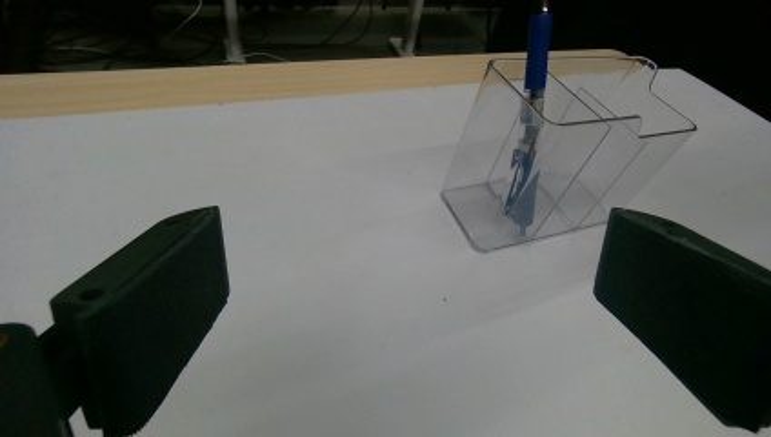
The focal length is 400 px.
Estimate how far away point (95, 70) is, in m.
1.320
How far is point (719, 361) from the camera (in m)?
0.067
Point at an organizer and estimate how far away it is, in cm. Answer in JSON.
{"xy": [611, 132], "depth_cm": 20.1}
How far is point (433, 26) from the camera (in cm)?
200.6
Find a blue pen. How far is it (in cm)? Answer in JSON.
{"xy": [520, 199], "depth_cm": 21.8}
